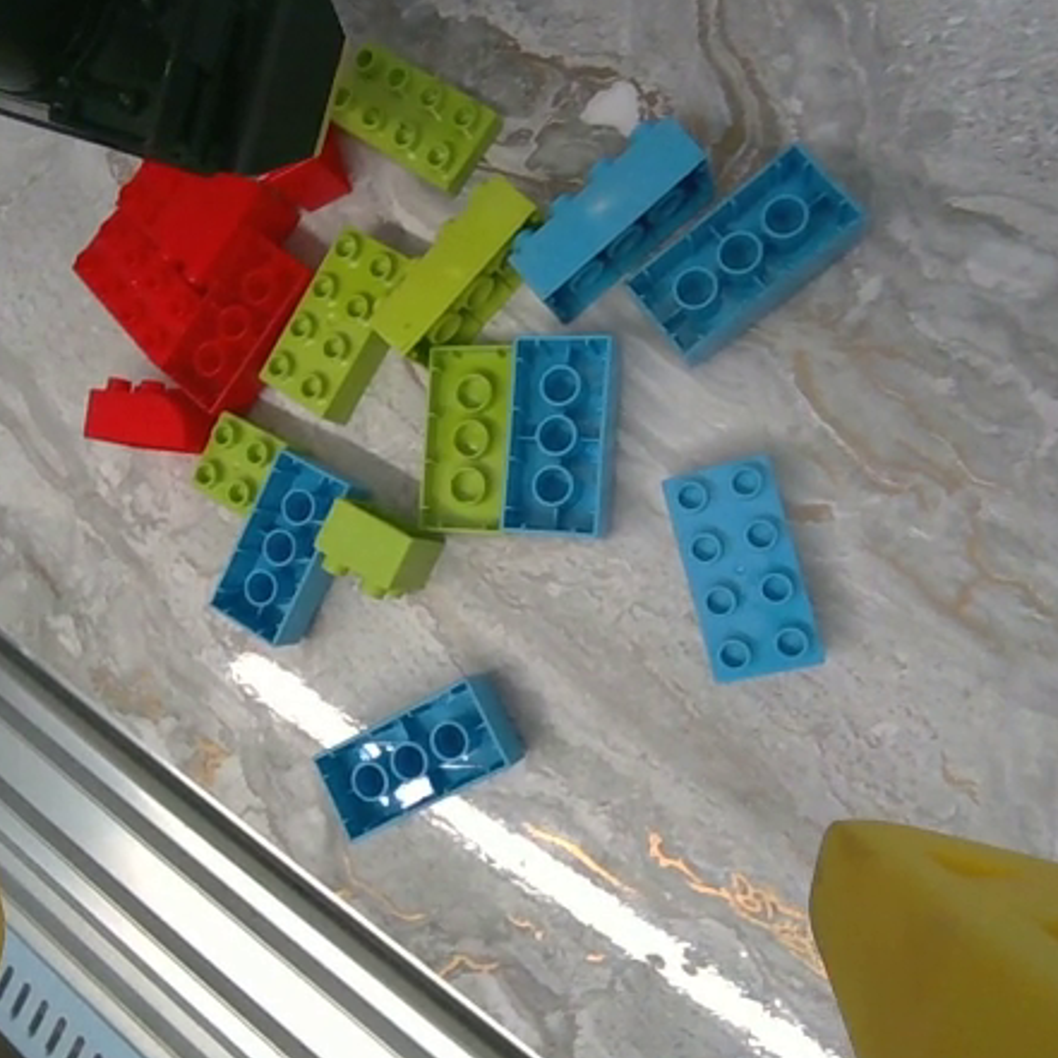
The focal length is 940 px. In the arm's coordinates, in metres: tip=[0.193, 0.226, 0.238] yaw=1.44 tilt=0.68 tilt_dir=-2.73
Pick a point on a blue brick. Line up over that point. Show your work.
Blue brick: pixel (421, 759)
Going straight down, the gripper lands at: (674, 708)
Offset right in the image: about -0.082 m
Offset up in the image: about -0.017 m
Image right, in the arm's axes = (cos(yaw), sin(yaw)) = (cos(1.44), sin(1.44)) = (0.130, 0.991)
Image up, in the arm's axes = (-sin(yaw), cos(yaw)) = (-0.991, 0.130)
Move = offset right * image right + offset up * image up = -0.082 * (0.130, 0.991) + (-0.017) * (-0.991, 0.130) = (0.006, -0.083) m
Goal = tip + move = (0.193, 0.226) + (0.006, -0.083) = (0.199, 0.143) m
Length of the move = sqrt(0.006^2 + (-0.083)^2) = 0.083 m
Lined up to begin with (within 0.02 m)? 0.083 >= 0.02, so no
